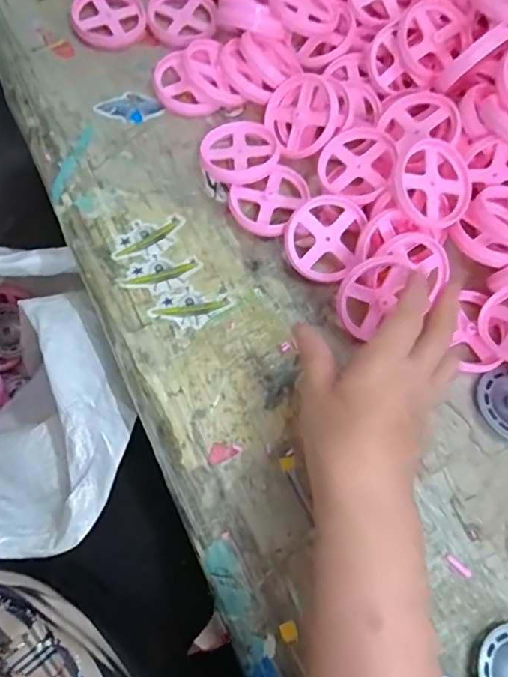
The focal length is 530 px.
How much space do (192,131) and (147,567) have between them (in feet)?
1.189

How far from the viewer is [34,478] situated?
38.0 cm

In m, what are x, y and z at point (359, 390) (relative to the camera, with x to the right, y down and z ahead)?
(0.057, 0.028, 0.284)

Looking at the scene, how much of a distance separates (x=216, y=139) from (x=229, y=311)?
0.153m

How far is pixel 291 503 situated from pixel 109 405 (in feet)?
0.492

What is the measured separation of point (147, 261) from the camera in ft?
1.336

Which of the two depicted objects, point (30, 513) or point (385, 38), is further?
point (385, 38)

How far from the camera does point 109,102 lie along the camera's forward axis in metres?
0.456

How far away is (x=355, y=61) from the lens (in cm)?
47.9

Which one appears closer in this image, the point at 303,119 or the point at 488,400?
the point at 488,400

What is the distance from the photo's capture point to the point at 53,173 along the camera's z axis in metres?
0.422

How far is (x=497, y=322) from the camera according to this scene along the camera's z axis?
407 millimetres

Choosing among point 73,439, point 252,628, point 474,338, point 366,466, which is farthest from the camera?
point 474,338

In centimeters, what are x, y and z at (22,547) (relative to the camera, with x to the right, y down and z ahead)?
(-14.9, 13.5, 33.9)

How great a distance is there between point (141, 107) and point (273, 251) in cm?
17.7

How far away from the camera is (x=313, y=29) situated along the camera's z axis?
469 mm

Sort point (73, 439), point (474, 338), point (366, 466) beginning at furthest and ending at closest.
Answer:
1. point (474, 338)
2. point (73, 439)
3. point (366, 466)

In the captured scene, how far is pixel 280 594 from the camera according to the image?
0.330 meters

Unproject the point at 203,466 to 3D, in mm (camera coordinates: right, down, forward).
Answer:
(-34, 87, 358)

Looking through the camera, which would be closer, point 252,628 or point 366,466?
point 366,466

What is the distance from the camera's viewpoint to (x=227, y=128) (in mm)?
449

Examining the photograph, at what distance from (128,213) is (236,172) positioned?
0.092 m

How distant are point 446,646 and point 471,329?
0.714 feet
